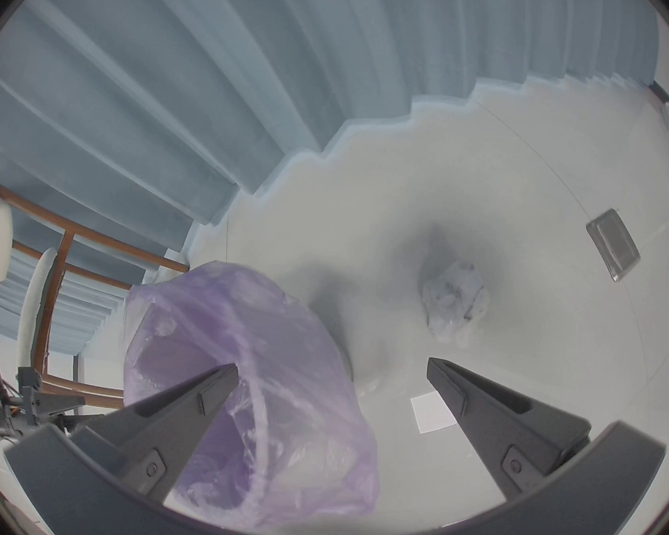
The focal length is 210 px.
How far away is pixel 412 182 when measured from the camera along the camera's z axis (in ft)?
1.265

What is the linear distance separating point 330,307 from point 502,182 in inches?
16.11

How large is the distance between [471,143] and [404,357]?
0.458 m

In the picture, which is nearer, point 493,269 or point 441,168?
point 493,269

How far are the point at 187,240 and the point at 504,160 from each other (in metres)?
0.935

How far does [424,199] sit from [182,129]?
0.503m

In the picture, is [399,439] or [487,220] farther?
[487,220]

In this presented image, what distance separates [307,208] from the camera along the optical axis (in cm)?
47.2

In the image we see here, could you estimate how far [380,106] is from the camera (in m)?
0.412

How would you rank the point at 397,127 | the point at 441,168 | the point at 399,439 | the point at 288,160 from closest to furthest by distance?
the point at 399,439 → the point at 441,168 → the point at 397,127 → the point at 288,160

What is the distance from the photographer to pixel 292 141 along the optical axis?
0.499 meters

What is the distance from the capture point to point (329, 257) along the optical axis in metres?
0.405

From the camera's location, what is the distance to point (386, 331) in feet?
1.043

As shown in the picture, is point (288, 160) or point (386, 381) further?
point (288, 160)

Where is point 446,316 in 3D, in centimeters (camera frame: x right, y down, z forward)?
(14.8, 6.4, 24.8)

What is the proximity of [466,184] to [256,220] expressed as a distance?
20.02 inches

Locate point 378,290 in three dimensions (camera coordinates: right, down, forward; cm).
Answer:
(7.5, 3.9, 34.5)

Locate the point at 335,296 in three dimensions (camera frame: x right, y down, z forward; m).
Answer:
(0.001, 0.054, 0.373)

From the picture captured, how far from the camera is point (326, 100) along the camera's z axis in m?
0.406

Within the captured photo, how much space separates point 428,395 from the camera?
0.261m

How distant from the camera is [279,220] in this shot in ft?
1.630

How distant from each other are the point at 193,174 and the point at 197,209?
0.335ft

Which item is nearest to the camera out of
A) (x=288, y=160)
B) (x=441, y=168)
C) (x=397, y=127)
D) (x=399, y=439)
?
(x=399, y=439)
